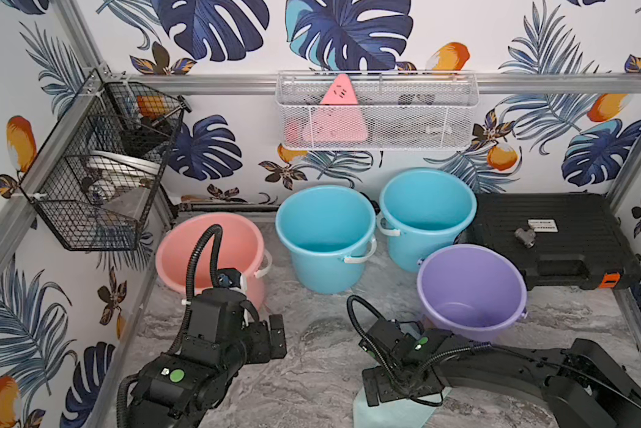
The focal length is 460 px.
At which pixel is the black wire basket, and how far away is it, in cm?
(92, 187), 85.0 cm
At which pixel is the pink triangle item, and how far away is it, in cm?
(337, 115), 94.2 cm
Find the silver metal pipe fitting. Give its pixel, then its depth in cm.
(528, 237), 107.5 cm
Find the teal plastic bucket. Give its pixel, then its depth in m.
(322, 226), 1.028 m
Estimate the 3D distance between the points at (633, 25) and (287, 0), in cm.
65.5
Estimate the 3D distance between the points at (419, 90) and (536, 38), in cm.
24.3
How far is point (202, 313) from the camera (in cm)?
55.9
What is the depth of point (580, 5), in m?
0.845
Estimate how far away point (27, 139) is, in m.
0.759
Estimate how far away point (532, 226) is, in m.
1.115
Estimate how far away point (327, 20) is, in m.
0.862
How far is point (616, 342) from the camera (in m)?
1.006
